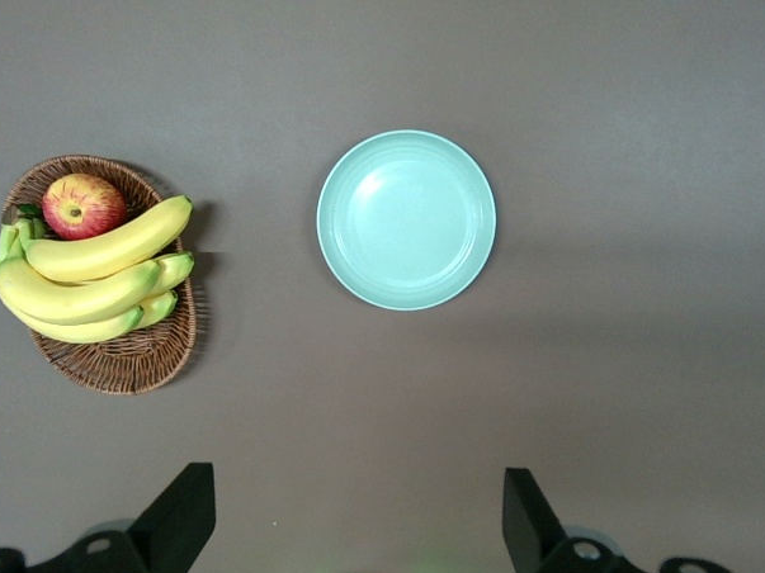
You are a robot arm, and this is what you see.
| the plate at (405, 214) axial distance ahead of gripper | 409mm |
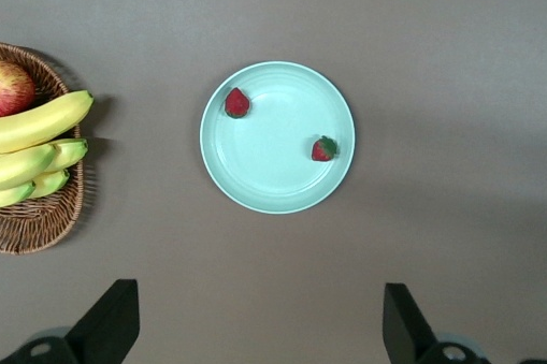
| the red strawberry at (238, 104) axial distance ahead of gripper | 367mm |
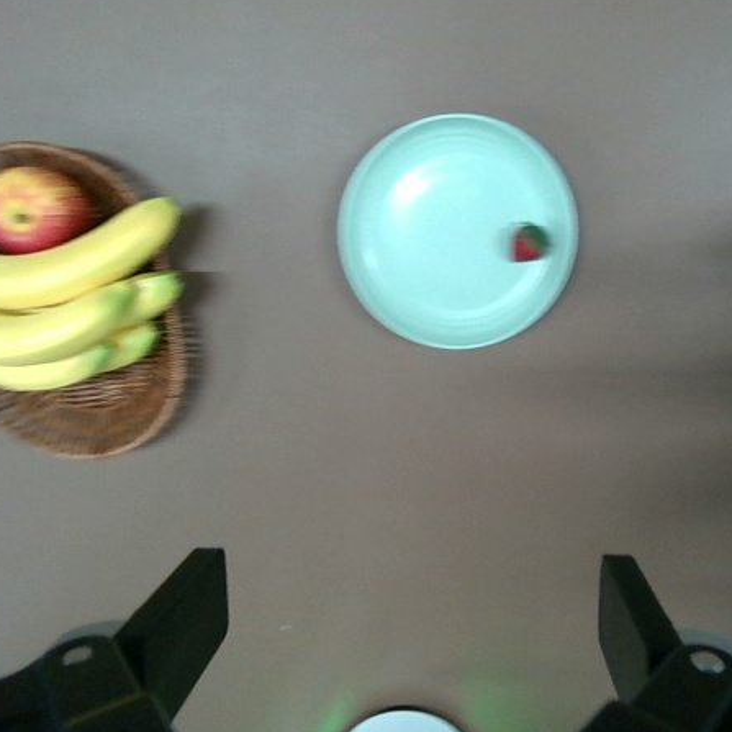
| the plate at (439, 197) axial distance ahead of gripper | 402mm |
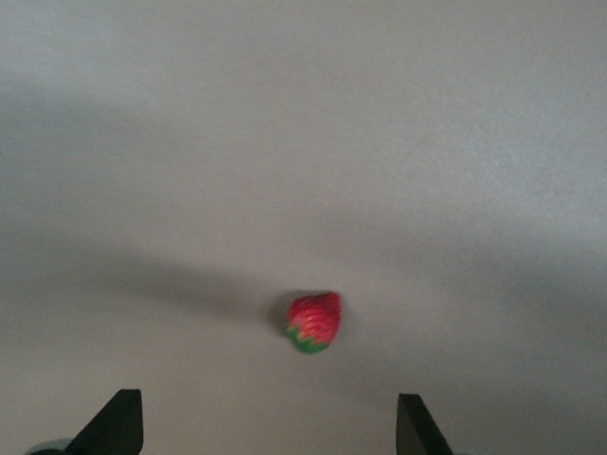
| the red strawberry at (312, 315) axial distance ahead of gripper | 80mm |
